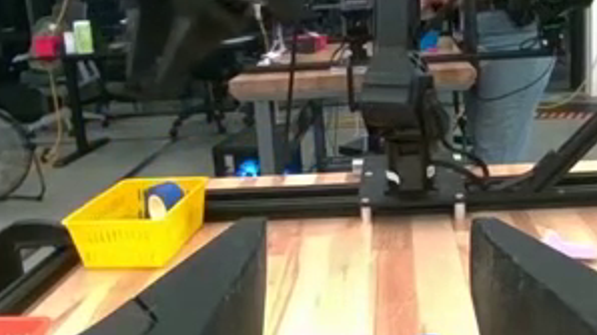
Input: Is the distance from the camera to point <405, 225> greater than the distance to point <81, 153>?
Output: No.
Input: Depth check: which is nearer the camera, point <593, 29> or point <459, 193>?
Output: point <459, 193>
Input: I want to know how far point <341, 151> is from the camera. (in millimetres) Leave out the unit.
Output: 3440
Input: Based on this photo, what's the distance between point <81, 153> and point <593, 29>? (in millimetres) Leave out the unit.
Output: 3768
Input: what is distance of point <247, 283> to the camera
(in millimetres) Leave out the unit.
Output: 85
Input: From this vantage point, how far off is point <421, 243>? (in millimetres) Leave out the unit.
Output: 679
Input: Measure how far point <341, 151> and point <405, 225> are from each other. (in millimetres) Leave out the unit.
Output: 2713
